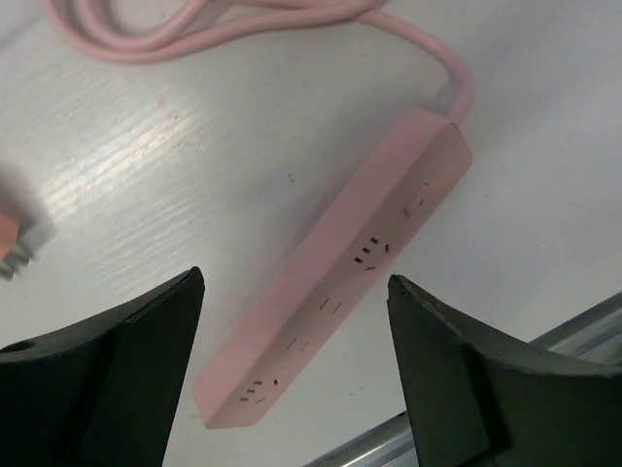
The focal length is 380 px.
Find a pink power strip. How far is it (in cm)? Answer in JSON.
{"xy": [413, 169], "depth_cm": 18.1}
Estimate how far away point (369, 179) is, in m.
0.190
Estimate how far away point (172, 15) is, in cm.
18.7
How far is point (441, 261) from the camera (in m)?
0.237
